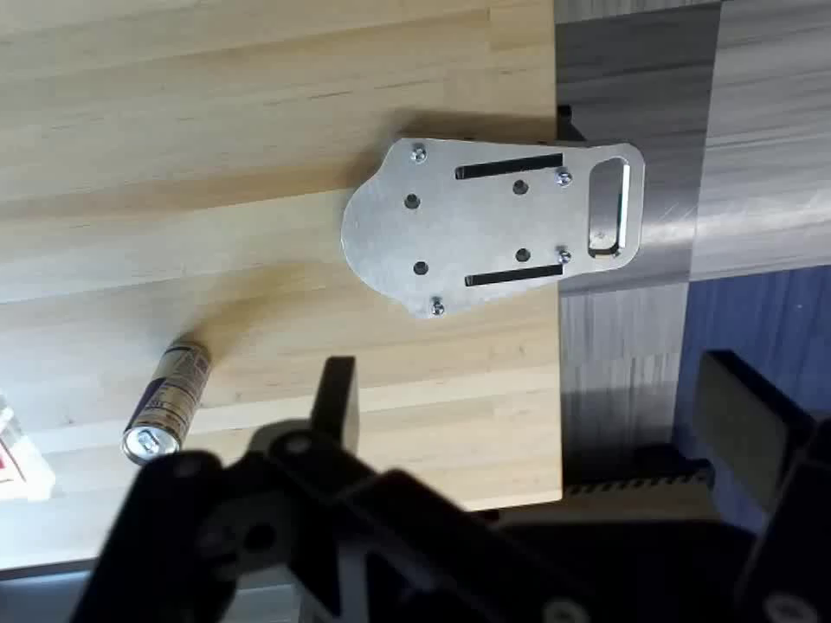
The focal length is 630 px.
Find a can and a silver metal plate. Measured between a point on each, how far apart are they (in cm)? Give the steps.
Can: at (161, 418), depth ≈ 57.0 cm
Silver metal plate: at (438, 230), depth ≈ 59.6 cm
Difference in the image plane ≈ 30.5 cm
Depth difference = 59.6 - 57.0 = 2.6 cm
Distance = √(difference in the image plane² + depth difference²) = √(30.5² + 2.6²) = 30.6 cm
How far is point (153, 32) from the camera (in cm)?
51.7
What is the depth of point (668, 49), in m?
1.229
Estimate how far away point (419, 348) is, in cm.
68.8
